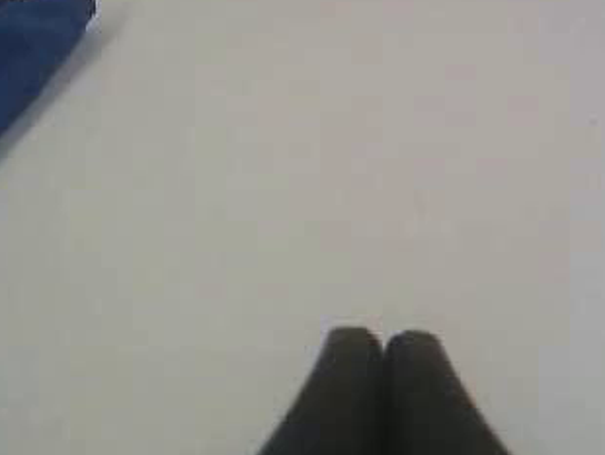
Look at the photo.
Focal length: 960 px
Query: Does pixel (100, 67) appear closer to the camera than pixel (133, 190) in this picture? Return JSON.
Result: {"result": false}
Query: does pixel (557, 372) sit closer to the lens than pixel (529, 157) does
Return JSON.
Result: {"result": true}
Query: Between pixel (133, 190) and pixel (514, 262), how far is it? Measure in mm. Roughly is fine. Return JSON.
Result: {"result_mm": 154}
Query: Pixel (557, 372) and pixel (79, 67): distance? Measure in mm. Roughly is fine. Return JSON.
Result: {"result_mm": 273}
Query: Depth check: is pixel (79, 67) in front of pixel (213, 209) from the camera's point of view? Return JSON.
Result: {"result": false}
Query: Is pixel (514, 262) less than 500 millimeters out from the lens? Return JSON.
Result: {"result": true}
